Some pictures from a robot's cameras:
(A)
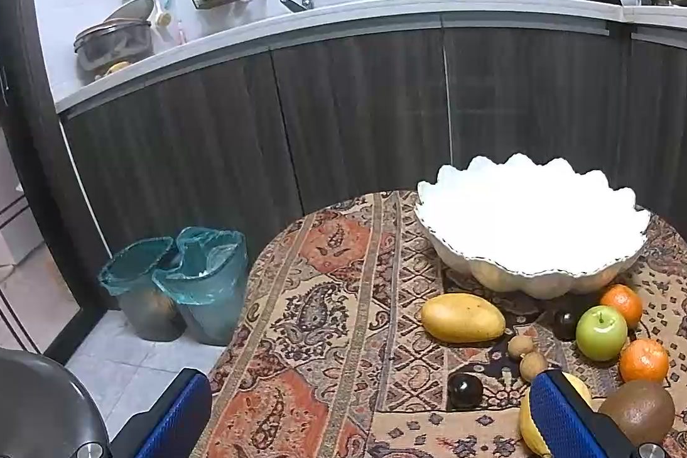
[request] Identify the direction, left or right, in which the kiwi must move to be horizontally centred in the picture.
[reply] left
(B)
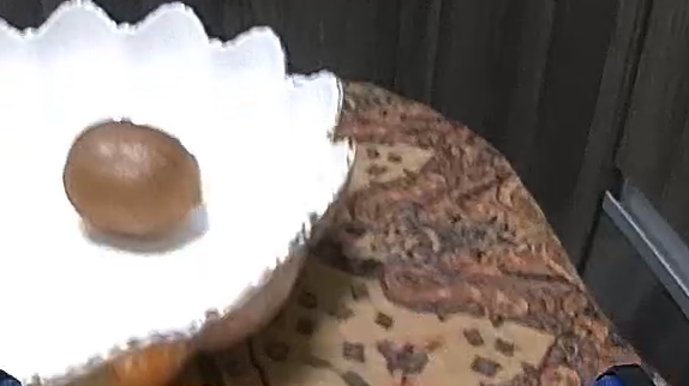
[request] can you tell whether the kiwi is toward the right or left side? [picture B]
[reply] left
